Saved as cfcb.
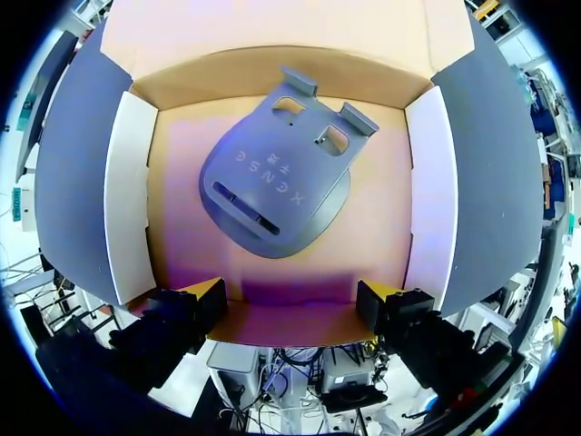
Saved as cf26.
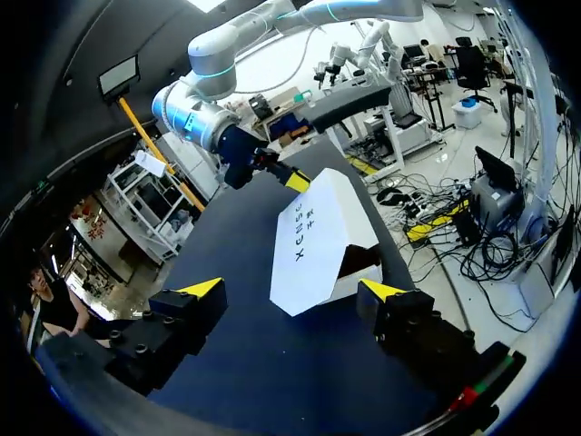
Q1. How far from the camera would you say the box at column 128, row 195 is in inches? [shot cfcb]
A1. 4 inches

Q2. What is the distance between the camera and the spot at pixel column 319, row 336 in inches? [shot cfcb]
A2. 3 inches

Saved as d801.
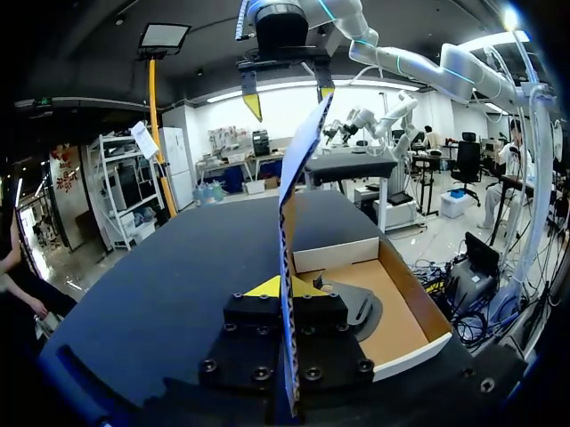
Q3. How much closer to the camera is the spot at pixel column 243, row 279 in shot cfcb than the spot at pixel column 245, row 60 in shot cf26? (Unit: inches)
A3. 134 inches

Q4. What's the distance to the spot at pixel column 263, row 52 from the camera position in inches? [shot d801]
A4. 8 inches

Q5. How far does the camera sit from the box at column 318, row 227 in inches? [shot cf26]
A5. 9 inches

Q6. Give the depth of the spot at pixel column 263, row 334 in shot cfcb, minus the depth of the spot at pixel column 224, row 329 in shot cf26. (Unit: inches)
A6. -7 inches

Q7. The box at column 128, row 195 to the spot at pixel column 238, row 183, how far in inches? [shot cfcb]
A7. 3 inches

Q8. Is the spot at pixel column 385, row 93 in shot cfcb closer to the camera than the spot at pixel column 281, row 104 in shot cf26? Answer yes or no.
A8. yes

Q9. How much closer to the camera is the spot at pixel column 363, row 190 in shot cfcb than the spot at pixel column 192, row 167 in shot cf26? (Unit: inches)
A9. 146 inches

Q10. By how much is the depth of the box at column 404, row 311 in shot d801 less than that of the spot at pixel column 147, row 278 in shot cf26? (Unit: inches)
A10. 99 inches

